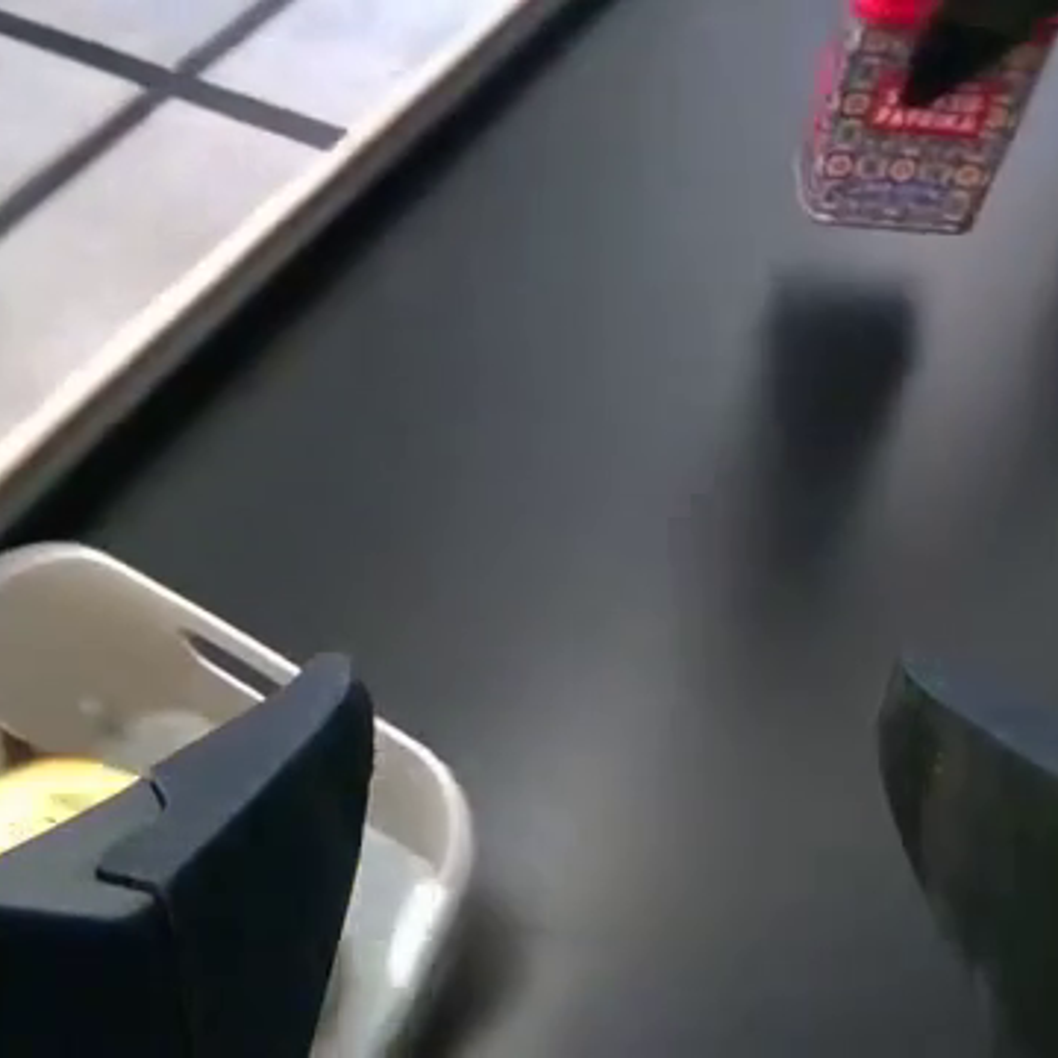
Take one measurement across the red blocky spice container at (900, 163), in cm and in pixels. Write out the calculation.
True size ≈ 6.6 cm
Edges: (814, 103), (1015, 130)
Size in pixels = √((1015 − 814)² + (130 − 103)²) = 203 px
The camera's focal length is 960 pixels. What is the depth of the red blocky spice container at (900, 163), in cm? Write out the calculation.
Depth = focal length × true size / size in pixels = 960 × 6.6 / 203 = 31.2 cm
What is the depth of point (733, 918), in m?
0.261
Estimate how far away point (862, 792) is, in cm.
27.8
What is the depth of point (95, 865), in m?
0.061
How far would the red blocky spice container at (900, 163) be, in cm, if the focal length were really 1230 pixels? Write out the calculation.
Depth = focal length × true size / size in pixels = 1230 × 6.6 / 203 = 40.0 cm
